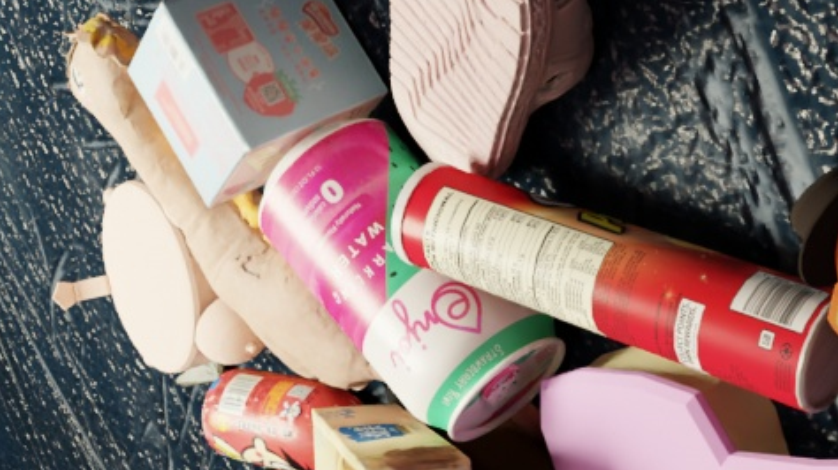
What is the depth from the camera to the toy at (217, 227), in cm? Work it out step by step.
Edges: (76, 30), (336, 385)
Actual span across the line of sight: about 25.4 cm
Span in the image = sqrt((336 - 76)^2 + (385 - 30)^2) = 440 px
Focal length: about 1620 px
Distance from the camera = focal length * actual span / span in the image = 1620 * 25.4 / 440 = 93.5 cm
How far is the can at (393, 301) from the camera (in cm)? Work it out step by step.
Edges: (294, 146), (516, 411)
Actual span across the line of sight: about 17.8 cm
Span in the image = sqrt((516 - 294)^2 + (411 - 146)^2) = 346 px
Distance from the camera = focal length * actual span / span in the image = 1620 * 17.8 / 346 = 83.3 cm
